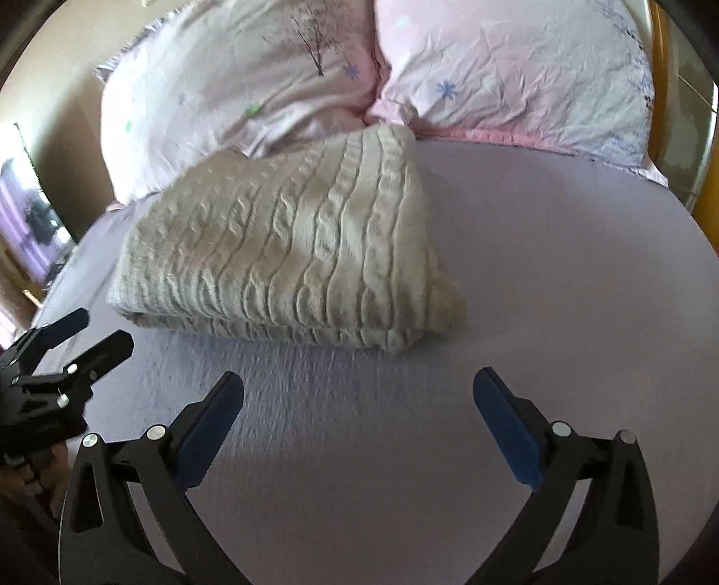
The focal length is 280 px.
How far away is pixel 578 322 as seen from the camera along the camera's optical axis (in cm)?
12.4

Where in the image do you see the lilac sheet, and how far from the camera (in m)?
(562, 270), 0.148 m

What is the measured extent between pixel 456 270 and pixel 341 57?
29.2cm

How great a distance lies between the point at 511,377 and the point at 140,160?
1.674ft

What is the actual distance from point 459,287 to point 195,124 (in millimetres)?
366

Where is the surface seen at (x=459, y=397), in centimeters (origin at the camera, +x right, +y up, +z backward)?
(4.7, -4.8, -11.6)

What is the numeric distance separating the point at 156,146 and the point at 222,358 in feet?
1.160

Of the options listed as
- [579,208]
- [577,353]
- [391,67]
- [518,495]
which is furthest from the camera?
[391,67]

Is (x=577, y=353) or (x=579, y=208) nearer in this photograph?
(x=577, y=353)

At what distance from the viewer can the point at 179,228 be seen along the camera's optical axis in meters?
0.138

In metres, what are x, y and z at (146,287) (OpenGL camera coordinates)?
(-0.118, 0.004, -0.122)

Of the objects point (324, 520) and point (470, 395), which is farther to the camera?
point (470, 395)

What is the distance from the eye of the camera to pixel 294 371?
0.138 metres

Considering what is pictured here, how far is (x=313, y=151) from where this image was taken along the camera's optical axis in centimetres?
18.1

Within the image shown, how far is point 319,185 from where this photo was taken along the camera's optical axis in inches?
5.60

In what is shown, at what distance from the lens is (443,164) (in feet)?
0.814

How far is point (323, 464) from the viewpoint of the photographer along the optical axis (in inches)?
4.16

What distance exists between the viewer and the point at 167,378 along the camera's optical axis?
0.142m
